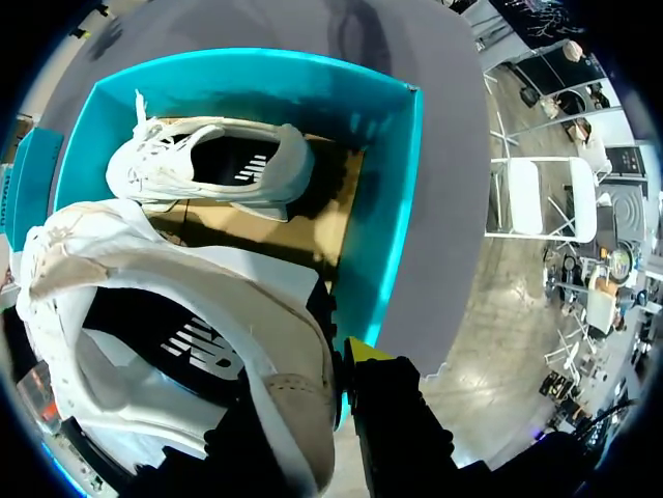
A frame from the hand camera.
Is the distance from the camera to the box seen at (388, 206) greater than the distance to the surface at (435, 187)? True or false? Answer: False.
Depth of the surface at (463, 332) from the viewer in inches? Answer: The depth is 50 inches.
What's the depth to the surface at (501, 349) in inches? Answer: 54 inches, roughly.
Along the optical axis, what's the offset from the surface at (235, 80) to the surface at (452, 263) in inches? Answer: Depth difference is 6 inches.
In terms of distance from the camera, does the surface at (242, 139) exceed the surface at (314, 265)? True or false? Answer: False.
